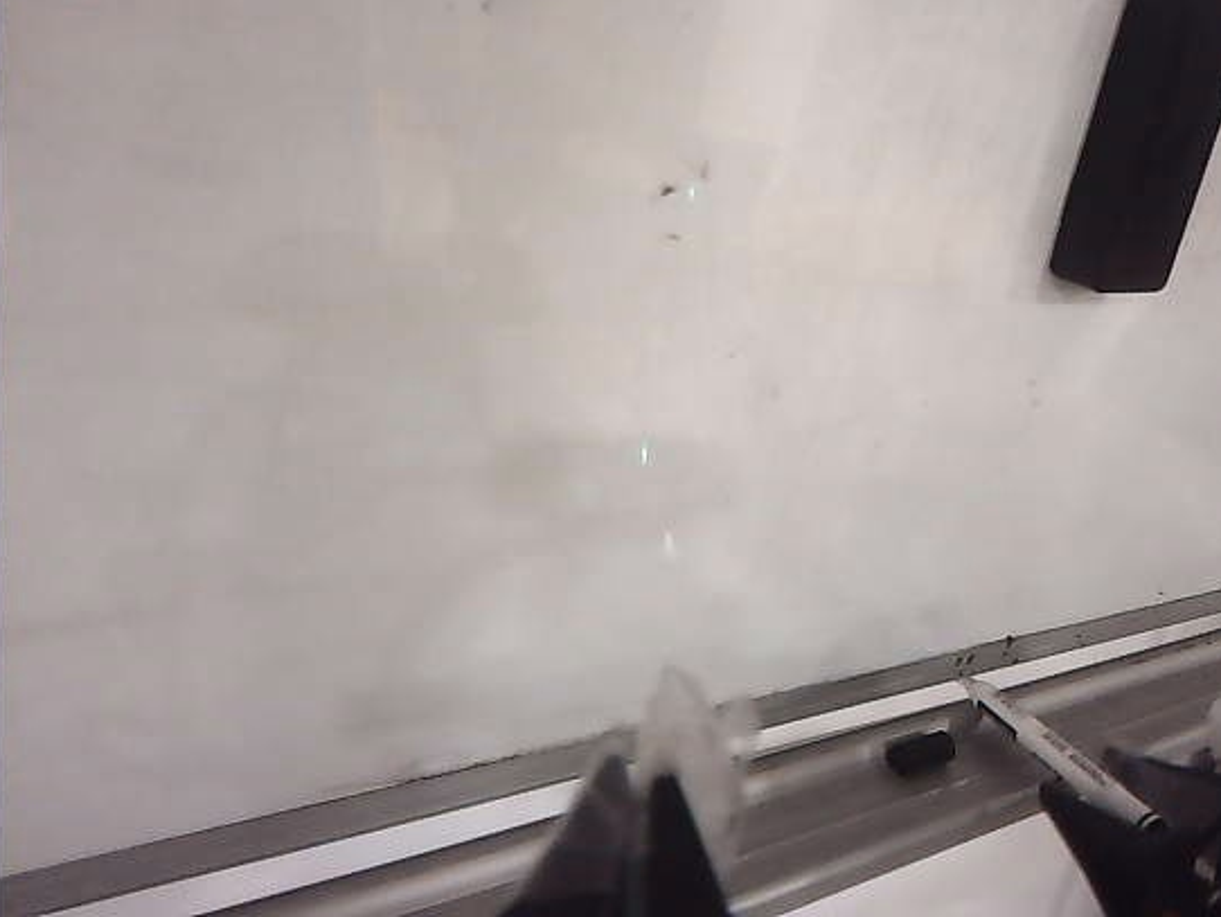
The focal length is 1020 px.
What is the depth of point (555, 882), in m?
0.079
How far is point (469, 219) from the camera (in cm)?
29.6
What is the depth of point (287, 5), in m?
0.249
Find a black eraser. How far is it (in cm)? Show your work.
Location: (1156, 136)
Edges: (1091, 118), (1209, 154)
Size in the image = sqrt((1209 - 1091)^2 + (154 - 118)^2) = 123 px
Physical size: about 5.3 cm
Distance = focal length * physical size / size in the image = 1020 * 5.3 / 123 = 44.0 cm
